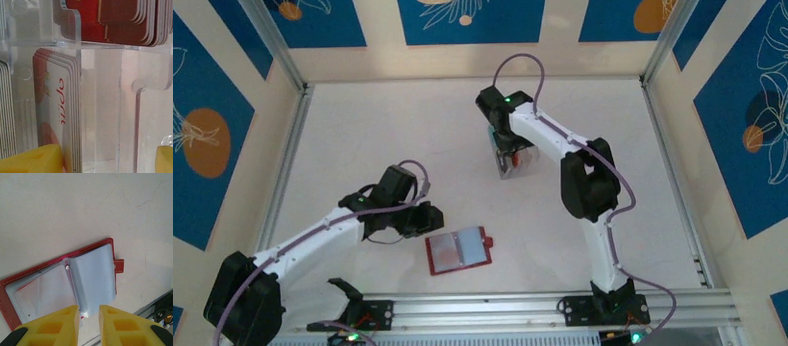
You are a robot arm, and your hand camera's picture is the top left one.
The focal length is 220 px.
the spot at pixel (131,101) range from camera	174 mm
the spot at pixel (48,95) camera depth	99 mm
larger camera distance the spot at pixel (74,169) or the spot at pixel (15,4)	The spot at pixel (15,4)
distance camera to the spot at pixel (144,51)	166 mm
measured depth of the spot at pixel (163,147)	85 mm
